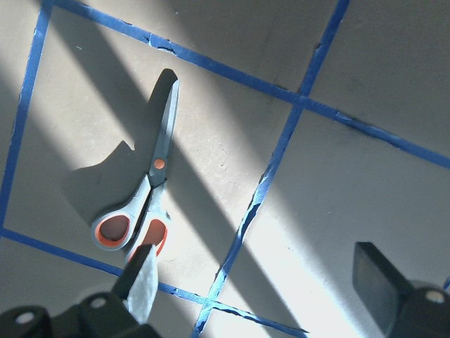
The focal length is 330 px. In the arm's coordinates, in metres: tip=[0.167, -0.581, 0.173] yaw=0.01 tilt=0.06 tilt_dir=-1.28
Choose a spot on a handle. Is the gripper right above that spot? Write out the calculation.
Handle: pixel (113, 228)
Going straight down, the gripper lands at: (243, 163)
Offset right in the image: about -0.129 m
Offset up in the image: about -0.060 m
Image right, in the arm's axes = (cos(yaw), sin(yaw)) = (cos(0.01), sin(0.01)) = (1.000, 0.010)
Image up, in the arm's axes = (-sin(yaw), cos(yaw)) = (-0.010, 1.000)
Move = offset right * image right + offset up * image up = -0.129 * (1.000, 0.010) + (-0.060) * (-0.010, 1.000) = (-0.128, -0.061) m
Target = tip + move = (0.167, -0.581) + (-0.128, -0.061) = (0.039, -0.642) m
Distance to move = sqrt((-0.128)^2 + (-0.061)^2) = 0.142 m
Lined up (within 0.02 m)? 0.142 >= 0.02, so no
